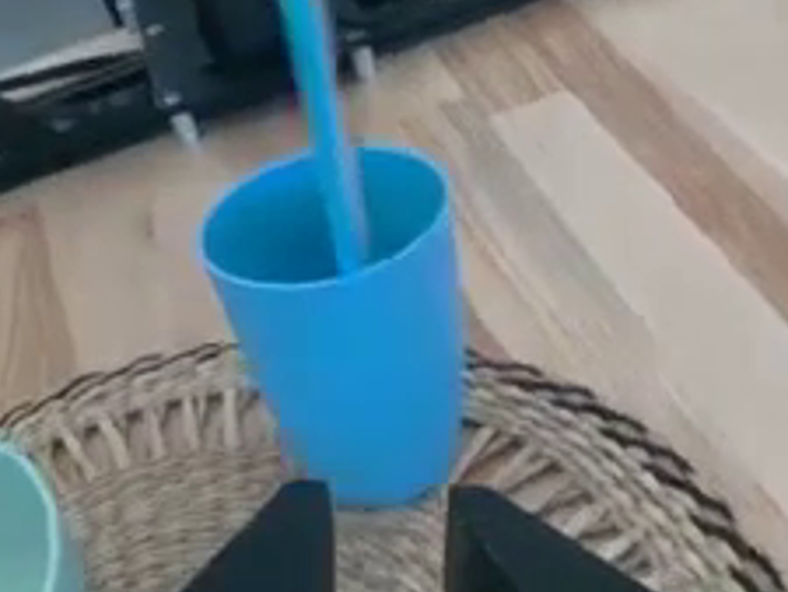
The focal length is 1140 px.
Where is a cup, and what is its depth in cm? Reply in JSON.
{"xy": [355, 334], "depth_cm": 32.7}
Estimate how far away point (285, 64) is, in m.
0.662
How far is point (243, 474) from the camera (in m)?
0.421
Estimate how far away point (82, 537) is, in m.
0.415
